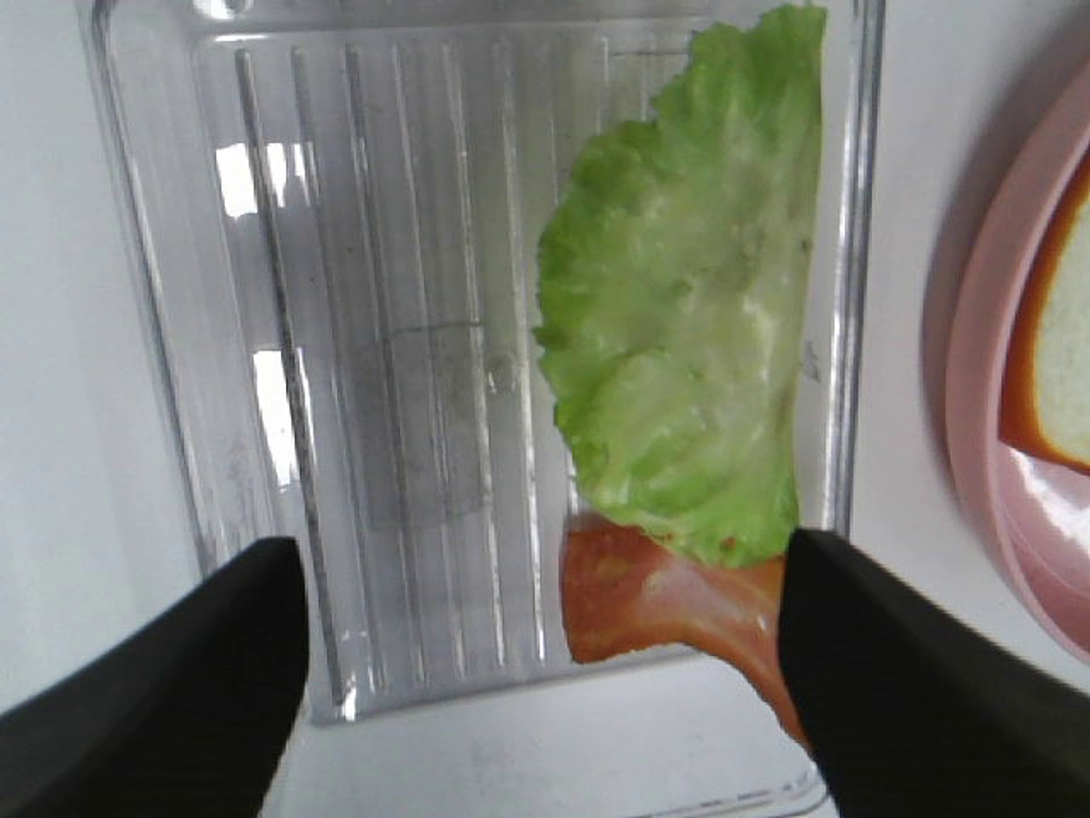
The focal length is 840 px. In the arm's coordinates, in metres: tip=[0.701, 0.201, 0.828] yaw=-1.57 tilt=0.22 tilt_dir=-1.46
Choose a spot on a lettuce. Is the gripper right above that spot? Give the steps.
Lettuce: at (675, 246)
Spot straight below the gripper: (452, 376)
Error right in the picture ≈ 0.034 m
Error up in the picture ≈ 0.042 m
Picture right, in the arm's axes = (cos(yaw), sin(yaw)) = (cos(-1.57), sin(-1.57)) = (0.001, -1.000)
Picture up, in the arm's axes = (-sin(yaw), cos(yaw)) = (1.000, 0.001)
Move = error right × picture right + error up × picture up = 0.034 × (0.001, -1.000) + 0.042 × (1.000, 0.001) = (0.042, -0.034) m
New position = tip + move = (0.701, 0.201) + (0.042, -0.034) = (0.743, 0.167) m
Distance to move = √(0.042² + (-0.034)²) = 0.054 m
Lined up (within 0.02 m)? 0.054 ≥ 0.02, so no
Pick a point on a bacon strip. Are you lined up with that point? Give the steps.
Bacon strip: at (634, 595)
Spot straight below the gripper: (452, 376)
Error right in the picture ≈ 0.046 m
Error up in the picture ≈ -0.060 m
Picture right, in the arm's axes = (cos(yaw), sin(yaw)) = (cos(-1.57), sin(-1.57)) = (0.001, -1.000)
Picture up, in the arm's axes = (-sin(yaw), cos(yaw)) = (1.000, 0.001)
Move = error right × picture right + error up × picture up = 0.046 × (0.001, -1.000) + (-0.060) × (1.000, 0.001) = (-0.060, -0.046) m
New position = tip + move = (0.701, 0.201) + (-0.060, -0.046) = (0.641, 0.155) m
Distance to move = √((-0.060)² + (-0.046)²) = 0.076 m
Lined up (within 0.02 m)? 0.076 ≥ 0.02, so no
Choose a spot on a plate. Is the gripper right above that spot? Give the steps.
Plate: at (1027, 503)
Spot straight below the gripper: (452, 376)
Error right in the picture ≈ 0.166 m
Error up in the picture ≈ -0.045 m
Picture right, in the arm's axes = (cos(yaw), sin(yaw)) = (cos(-1.57), sin(-1.57)) = (0.001, -1.000)
Picture up, in the arm's axes = (-sin(yaw), cos(yaw)) = (1.000, 0.001)
Move = error right × picture right + error up × picture up = 0.166 × (0.001, -1.000) + (-0.045) × (1.000, 0.001) = (-0.045, -0.166) m
New position = tip + move = (0.701, 0.201) + (-0.045, -0.166) = (0.656, 0.035) m
Distance to move = √((-0.045)² + (-0.166)²) = 0.172 m
Lined up (within 0.02 m)? 0.172 ≥ 0.02, so no
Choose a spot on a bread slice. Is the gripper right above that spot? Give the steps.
Bread slice: at (1046, 379)
Spot straight below the gripper: (452, 376)
Error right in the picture ≈ 0.146 m
Error up in the picture ≈ 0.000 m
Picture right, in the arm's axes = (cos(yaw), sin(yaw)) = (cos(-1.57), sin(-1.57)) = (0.001, -1.000)
Picture up, in the arm's axes = (-sin(yaw), cos(yaw)) = (1.000, 0.001)
Move = error right × picture right + error up × picture up = 0.146 × (0.001, -1.000) + 0.000 × (1.000, 0.001) = (0.000, -0.146) m
New position = tip + move = (0.701, 0.201) + (0.000, -0.146) = (0.701, 0.055) m
Distance to move = √(0.000² + (-0.146)²) = 0.146 m
Lined up (within 0.02 m)? 0.146 ≥ 0.02, so no
